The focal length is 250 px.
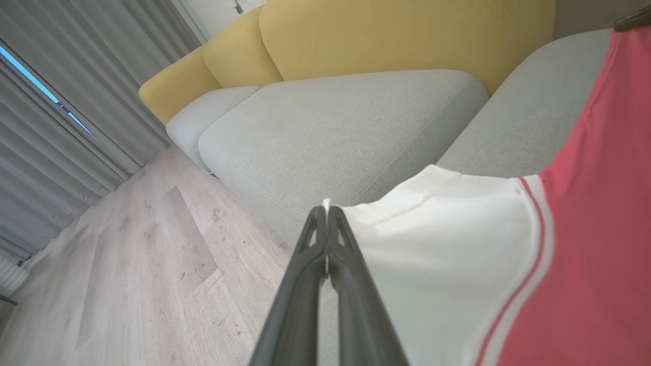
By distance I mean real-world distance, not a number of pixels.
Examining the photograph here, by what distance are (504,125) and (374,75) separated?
1.589 ft

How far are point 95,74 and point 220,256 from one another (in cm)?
268.7

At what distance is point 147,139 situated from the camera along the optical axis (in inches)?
109.26

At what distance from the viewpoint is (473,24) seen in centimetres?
54.5

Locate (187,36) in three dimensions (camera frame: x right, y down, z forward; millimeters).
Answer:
(-1546, -1757, 2707)

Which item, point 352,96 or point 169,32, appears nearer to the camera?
point 352,96

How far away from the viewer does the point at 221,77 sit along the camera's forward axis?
2.023m

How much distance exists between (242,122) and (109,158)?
2.621 meters

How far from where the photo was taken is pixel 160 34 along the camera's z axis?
256.0 centimetres

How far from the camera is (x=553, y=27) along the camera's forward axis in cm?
54.7

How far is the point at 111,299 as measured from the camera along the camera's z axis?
1.174 metres

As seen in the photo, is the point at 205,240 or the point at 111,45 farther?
the point at 111,45

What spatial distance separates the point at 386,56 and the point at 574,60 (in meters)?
0.485

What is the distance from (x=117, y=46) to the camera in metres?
2.380

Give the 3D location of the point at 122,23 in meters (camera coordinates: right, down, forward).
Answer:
(-2.020, -1.696, 2.349)

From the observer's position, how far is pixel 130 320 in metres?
1.004

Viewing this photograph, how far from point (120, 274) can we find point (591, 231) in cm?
178.2

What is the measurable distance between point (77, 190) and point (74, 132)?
60.7 cm

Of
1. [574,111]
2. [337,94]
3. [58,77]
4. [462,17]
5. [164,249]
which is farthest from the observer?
[58,77]

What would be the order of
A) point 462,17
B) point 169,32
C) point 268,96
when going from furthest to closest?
1. point 169,32
2. point 268,96
3. point 462,17

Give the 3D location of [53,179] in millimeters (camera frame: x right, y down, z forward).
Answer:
(-2758, -146, 2378)

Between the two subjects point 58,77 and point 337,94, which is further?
point 58,77

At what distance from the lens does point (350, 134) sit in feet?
1.791
